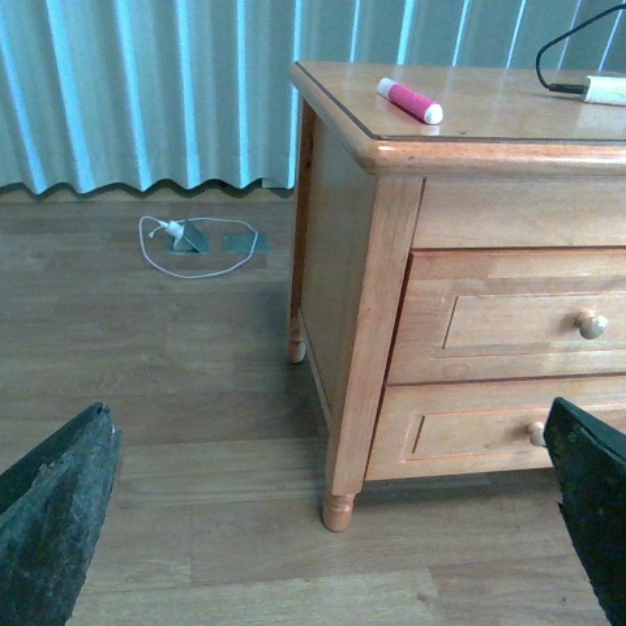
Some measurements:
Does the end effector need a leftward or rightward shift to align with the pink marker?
For the pink marker, it's right.
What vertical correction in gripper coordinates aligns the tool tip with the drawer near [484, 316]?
Move 17.0 centimeters down.
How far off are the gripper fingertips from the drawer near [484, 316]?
About 42.8 centimeters from the drawer near [484, 316].
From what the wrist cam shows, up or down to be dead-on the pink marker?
Head up to aim at the pink marker.
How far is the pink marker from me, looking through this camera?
Depth: 46.2 centimeters.
